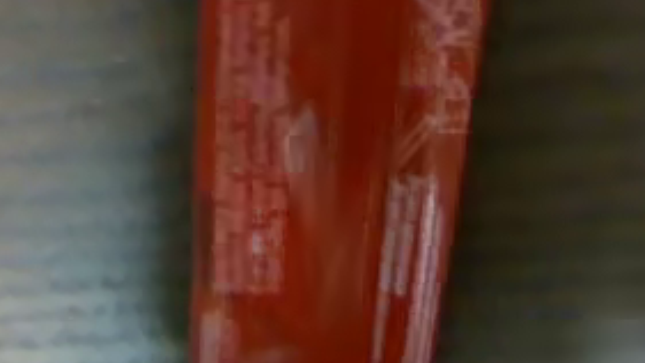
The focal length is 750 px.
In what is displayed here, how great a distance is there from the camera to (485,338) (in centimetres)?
9.1

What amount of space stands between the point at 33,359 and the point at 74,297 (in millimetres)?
12

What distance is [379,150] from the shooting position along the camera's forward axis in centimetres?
7.5

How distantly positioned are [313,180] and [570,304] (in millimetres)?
36

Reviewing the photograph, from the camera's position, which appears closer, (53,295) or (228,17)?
(228,17)

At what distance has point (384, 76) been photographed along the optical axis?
0.07 m

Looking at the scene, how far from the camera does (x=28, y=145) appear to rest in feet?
0.29

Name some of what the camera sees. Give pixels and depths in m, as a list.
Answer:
- red packet [324, 265]: 0.078 m

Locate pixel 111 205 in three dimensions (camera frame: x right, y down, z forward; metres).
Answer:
(-0.026, 0.003, 0.091)

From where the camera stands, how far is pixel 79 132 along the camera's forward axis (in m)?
0.09

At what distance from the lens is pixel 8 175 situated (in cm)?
9.1

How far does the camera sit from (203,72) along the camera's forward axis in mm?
74

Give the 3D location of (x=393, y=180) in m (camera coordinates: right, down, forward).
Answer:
(0.007, 0.000, 0.076)

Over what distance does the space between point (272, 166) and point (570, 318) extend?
4.1 cm

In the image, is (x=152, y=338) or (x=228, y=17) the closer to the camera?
(x=228, y=17)

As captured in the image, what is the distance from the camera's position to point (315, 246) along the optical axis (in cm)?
7.8

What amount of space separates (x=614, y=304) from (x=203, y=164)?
0.166ft
